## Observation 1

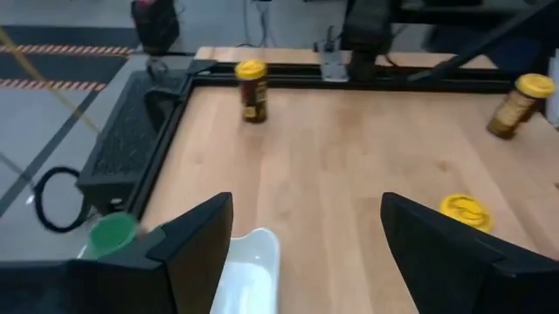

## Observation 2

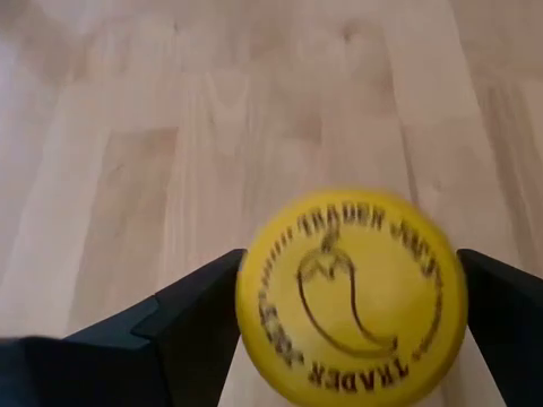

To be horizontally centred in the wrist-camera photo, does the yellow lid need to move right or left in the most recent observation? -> left
